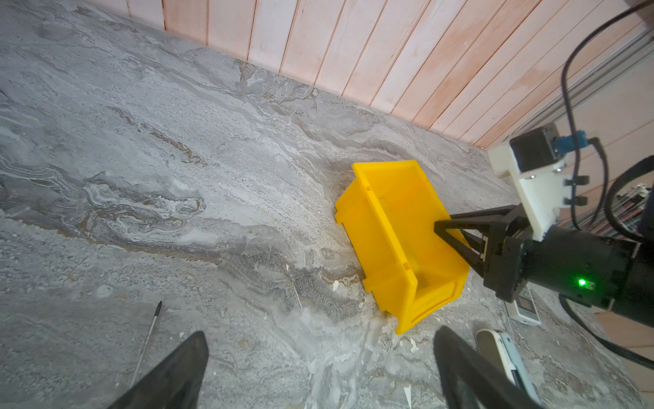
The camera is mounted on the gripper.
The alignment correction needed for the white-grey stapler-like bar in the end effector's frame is 230 mm right and 198 mm down.
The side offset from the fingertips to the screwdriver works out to 136 mm left.
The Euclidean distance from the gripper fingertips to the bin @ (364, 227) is 198 mm.
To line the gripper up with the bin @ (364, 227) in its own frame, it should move 57 mm right and 57 mm down.
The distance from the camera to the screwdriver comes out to 184 mm.
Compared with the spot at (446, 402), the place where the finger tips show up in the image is higher.
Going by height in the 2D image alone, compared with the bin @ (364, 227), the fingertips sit lower.
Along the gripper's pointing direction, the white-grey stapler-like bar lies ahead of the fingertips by 126 mm.
